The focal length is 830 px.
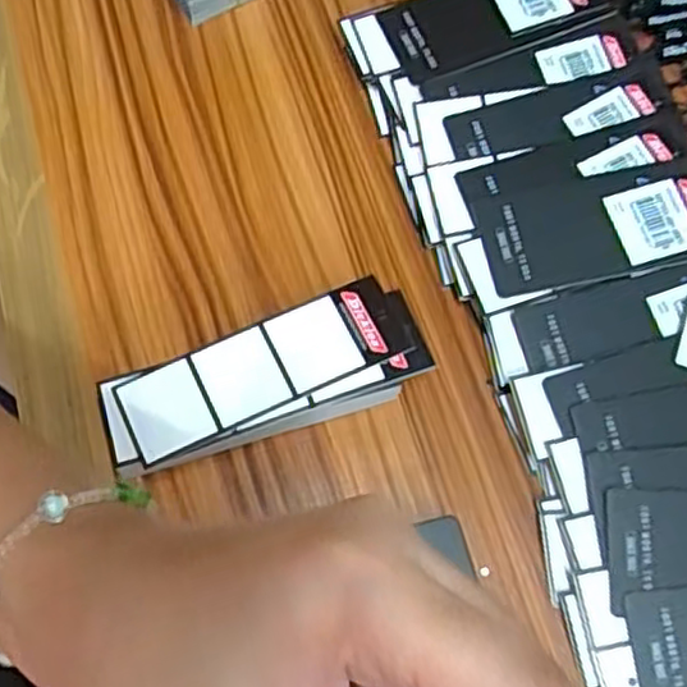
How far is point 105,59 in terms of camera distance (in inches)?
16.75

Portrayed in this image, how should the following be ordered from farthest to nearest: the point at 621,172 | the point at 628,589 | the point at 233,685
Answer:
the point at 621,172 → the point at 628,589 → the point at 233,685

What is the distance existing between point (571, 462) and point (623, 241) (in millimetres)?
104

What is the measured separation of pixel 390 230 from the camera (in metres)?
0.396

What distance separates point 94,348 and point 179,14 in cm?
19.0

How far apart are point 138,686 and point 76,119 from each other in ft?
1.053

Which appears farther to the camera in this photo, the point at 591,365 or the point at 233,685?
the point at 591,365

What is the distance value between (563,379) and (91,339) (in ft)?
0.679

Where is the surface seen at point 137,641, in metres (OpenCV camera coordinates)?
(-0.042, 0.061, 0.168)

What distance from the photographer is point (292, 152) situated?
1.334 ft

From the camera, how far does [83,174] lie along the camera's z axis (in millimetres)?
400

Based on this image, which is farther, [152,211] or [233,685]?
[152,211]

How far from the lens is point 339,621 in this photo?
0.492ft

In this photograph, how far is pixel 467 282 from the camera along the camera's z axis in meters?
0.377

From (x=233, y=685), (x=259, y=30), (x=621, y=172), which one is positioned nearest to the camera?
(x=233, y=685)

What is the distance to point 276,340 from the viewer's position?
34.3 centimetres

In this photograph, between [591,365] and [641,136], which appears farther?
[641,136]

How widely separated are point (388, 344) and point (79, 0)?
0.878 feet

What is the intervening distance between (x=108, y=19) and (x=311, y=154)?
0.465ft

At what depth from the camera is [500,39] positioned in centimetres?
41.3

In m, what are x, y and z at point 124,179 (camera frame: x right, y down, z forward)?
(-0.108, -0.081, 0.400)

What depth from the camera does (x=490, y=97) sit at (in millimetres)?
403

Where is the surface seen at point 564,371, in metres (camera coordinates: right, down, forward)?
(0.092, 0.012, 0.358)
